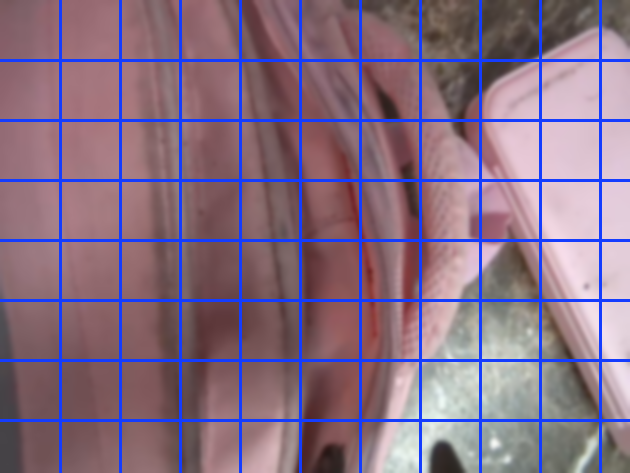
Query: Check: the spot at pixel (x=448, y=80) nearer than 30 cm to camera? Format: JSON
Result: {"answer": true}
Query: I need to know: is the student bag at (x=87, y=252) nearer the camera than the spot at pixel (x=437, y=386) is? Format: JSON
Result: {"answer": true}
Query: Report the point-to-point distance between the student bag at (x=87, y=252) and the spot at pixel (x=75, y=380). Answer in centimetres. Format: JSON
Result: {"answer_cm": 3.4}
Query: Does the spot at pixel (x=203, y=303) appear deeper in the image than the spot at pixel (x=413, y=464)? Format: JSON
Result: {"answer": false}
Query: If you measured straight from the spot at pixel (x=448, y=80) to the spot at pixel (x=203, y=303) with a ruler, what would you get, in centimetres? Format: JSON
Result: {"answer_cm": 15.8}
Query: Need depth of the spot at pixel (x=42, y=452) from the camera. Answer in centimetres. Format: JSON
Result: {"answer_cm": 13.1}
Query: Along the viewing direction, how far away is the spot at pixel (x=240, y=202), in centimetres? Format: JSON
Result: {"answer_cm": 14.9}
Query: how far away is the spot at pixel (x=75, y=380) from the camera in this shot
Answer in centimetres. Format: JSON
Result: {"answer_cm": 13.5}
